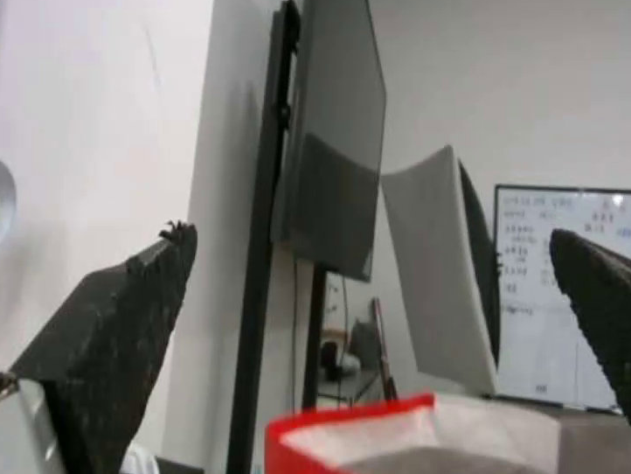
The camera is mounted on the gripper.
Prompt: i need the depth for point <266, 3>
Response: 1.05 m.

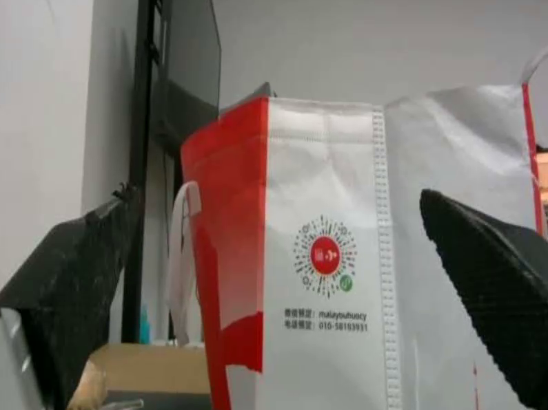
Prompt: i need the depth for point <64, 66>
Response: 0.83 m.

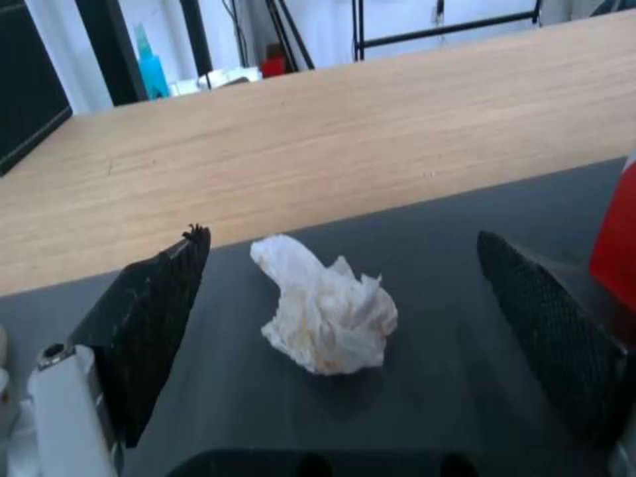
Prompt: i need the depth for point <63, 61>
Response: 0.49 m.

